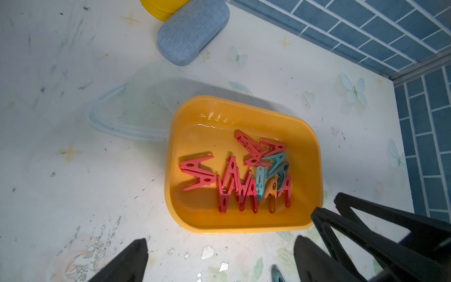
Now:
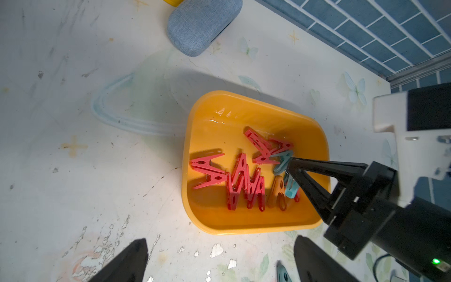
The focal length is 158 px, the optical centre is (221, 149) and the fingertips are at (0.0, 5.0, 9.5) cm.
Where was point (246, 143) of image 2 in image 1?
[236, 146]
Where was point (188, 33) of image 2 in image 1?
[176, 45]
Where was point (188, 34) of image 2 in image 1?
[175, 46]
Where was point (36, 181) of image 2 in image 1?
[35, 184]
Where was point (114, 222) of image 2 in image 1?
[106, 223]
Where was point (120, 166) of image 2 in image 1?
[112, 170]
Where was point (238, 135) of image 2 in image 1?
[229, 138]
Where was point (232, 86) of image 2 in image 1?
[222, 92]
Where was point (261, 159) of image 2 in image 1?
[251, 161]
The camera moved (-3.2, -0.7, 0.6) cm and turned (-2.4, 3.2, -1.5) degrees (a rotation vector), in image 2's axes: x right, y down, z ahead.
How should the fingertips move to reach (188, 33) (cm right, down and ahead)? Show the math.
In image 1: (176, 45)
Lens distortion: small
With the camera's turn undone = (176, 45) rotated by (2.4, -3.2, 1.5) degrees = (168, 32)
Parallax in x = 168 - 188 = -20 px
Pixels from centre = 168 - 221 = -53 px
Depth = (focal length * move right - pixels from centre * move ahead) / parallax = (158 * (-3.2) - (-53) * 0.6) / (-20) = (-505.6 - (-31.8)) / (-20) = -473.8 / (-20) = 23.7 cm
Right of the camera ~ -4.8 cm
Down from the camera ~ -16.3 cm
Offset = (right, down, depth) - fingertips = (-4.8, -16.3, 23.7) - (0.0, 5.0, 9.5) = (-4.8, -21.3, 14.2) cm
If I closed now, would that point be between the fingertips? no
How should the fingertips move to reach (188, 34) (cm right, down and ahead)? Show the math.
In image 1: (175, 46)
Lens distortion: small
With the camera's turn undone = (175, 46) rotated by (2.4, -3.2, 1.5) degrees = (167, 33)
Parallax in x = 167 - 188 = -21 px
Pixels from centre = 167 - 221 = -54 px
Depth = (focal length * move right - pixels from centre * move ahead) / parallax = (158 * (-3.2) - (-54) * 0.6) / (-21) = (-505.6 - (-32.4)) / (-21) = -473.2 / (-21) = 22.5 cm
Right of the camera ~ -4.7 cm
Down from the camera ~ -15.3 cm
Offset = (right, down, depth) - fingertips = (-4.7, -15.3, 22.5) - (0.0, 5.0, 9.5) = (-4.7, -20.3, 13.0) cm
If I closed now, would that point be between the fingertips? no
